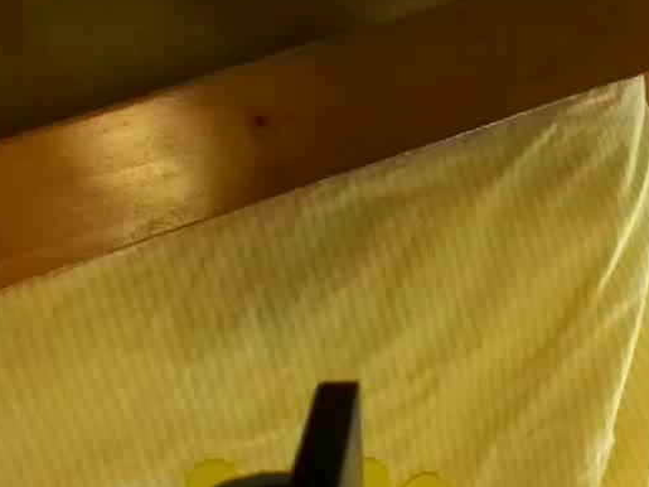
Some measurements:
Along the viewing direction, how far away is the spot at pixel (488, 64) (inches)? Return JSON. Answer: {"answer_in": 21.4}
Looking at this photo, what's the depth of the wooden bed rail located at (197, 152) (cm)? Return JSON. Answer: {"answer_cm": 51.6}
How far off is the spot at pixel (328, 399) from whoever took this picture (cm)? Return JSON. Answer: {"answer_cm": 15.2}
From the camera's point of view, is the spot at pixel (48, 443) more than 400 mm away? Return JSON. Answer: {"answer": true}
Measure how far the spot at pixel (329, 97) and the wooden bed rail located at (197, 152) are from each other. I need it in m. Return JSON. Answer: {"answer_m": 0.080}
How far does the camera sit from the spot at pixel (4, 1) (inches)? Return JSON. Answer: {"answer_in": 43.4}
